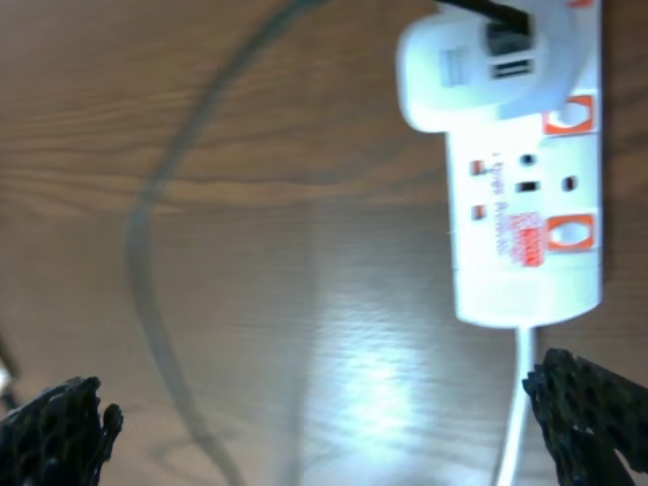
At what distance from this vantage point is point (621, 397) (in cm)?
6.9

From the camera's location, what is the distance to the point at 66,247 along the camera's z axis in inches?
15.51

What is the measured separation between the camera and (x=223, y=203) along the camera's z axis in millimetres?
316

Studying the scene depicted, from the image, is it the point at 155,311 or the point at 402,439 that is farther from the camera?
the point at 155,311

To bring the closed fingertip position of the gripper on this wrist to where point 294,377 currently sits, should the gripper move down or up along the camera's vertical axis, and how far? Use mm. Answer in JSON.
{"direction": "down", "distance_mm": 64}

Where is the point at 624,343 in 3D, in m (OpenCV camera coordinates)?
(0.156, 0.052, 0.235)

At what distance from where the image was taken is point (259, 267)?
314mm

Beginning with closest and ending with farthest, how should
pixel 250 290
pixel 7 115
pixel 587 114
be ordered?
pixel 587 114, pixel 250 290, pixel 7 115

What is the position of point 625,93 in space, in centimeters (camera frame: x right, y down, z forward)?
(14.4, -7.1, 21.6)

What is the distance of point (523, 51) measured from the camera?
0.177 metres

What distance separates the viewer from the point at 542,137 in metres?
0.210

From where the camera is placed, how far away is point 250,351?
1.086 ft

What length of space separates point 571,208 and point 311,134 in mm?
152

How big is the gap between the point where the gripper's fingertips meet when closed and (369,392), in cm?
21.6

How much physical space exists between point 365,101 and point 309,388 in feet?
0.654

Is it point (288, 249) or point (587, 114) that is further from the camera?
point (288, 249)

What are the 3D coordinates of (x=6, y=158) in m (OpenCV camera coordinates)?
(-0.310, -0.082, 0.406)

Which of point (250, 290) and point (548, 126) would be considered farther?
point (250, 290)

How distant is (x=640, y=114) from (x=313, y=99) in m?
0.171

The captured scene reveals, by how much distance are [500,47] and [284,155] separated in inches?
5.89

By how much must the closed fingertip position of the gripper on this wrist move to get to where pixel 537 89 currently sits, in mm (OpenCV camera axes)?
(92, -96, 86)

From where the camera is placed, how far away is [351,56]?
262 mm

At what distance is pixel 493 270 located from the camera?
0.228 m

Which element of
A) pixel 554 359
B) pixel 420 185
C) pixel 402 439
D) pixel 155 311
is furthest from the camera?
pixel 155 311

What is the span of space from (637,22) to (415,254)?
0.154m

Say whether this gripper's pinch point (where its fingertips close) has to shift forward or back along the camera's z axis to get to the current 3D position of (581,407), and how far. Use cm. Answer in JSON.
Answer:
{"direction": "back", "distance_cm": 1.7}

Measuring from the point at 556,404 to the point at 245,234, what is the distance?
0.252m
